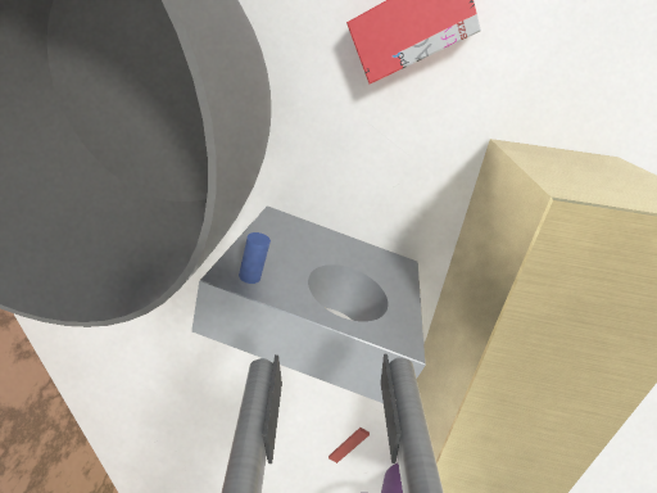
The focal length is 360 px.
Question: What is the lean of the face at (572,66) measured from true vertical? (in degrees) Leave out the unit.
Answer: 90

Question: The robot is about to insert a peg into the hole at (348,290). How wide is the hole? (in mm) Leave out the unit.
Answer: 47

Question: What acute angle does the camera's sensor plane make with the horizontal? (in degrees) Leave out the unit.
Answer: 30

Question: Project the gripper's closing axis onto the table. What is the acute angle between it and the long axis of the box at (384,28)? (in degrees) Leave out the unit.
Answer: 24

